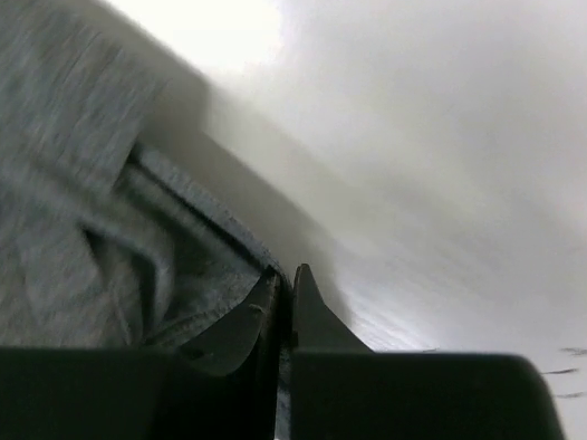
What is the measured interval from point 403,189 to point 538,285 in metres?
0.07

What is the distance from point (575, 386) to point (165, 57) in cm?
21.1

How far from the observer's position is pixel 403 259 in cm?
16.5

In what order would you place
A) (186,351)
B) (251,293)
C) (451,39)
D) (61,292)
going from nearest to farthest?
(186,351) → (251,293) → (451,39) → (61,292)

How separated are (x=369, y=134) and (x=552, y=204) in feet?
0.24

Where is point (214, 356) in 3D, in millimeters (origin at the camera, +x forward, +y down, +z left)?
(73, 23, 13)

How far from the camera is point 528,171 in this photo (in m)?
0.15

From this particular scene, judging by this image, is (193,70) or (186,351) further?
(193,70)

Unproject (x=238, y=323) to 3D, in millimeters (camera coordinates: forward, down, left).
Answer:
(92, 22, 12)

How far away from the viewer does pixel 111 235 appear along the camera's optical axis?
0.15 metres

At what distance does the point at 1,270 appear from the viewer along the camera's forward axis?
0.531 feet

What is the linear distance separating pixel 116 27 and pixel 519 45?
0.13 meters

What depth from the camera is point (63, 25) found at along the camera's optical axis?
0.13 metres

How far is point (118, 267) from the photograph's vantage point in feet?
0.52

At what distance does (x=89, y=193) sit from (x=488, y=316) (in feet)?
0.51

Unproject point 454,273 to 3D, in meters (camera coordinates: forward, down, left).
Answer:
(0.166, 0.021, -0.063)

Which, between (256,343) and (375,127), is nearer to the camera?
(256,343)

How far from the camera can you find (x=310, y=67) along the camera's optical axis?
14.1 centimetres

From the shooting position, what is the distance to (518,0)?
0.13 metres

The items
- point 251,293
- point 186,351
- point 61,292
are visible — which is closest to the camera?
point 186,351

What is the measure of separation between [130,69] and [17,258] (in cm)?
8.3

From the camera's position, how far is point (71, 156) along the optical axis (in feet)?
0.45
